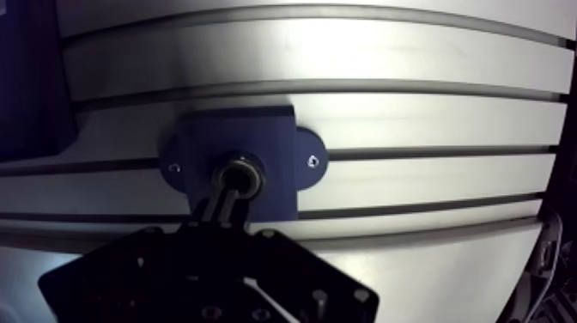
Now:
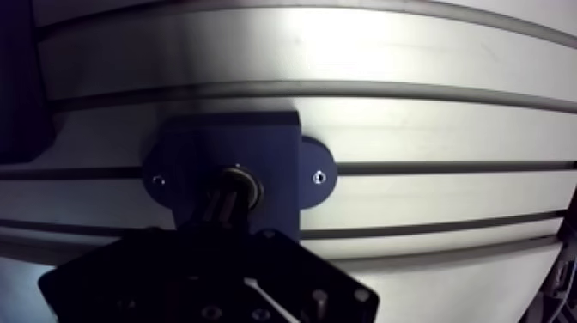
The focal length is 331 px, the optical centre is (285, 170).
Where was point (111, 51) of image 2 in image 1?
[130, 57]
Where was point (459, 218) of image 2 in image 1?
[440, 199]
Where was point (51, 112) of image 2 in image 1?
[74, 112]
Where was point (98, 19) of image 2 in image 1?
[118, 30]
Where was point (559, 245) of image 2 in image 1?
[539, 225]
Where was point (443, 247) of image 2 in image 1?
[427, 227]
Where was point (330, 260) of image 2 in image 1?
[324, 240]
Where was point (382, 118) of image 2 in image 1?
[364, 110]
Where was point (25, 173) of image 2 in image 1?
[47, 168]
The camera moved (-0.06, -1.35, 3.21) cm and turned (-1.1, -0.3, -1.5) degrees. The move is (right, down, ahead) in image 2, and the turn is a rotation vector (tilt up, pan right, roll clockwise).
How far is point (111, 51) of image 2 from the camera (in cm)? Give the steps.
Same point in image 1: (130, 57)
Lens distortion: too large to triangulate
Estimated depth ≈ 16.3 cm
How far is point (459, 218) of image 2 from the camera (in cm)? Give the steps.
Same point in image 1: (440, 199)
Lens distortion: too large to triangulate
Estimated depth ≈ 21.9 cm
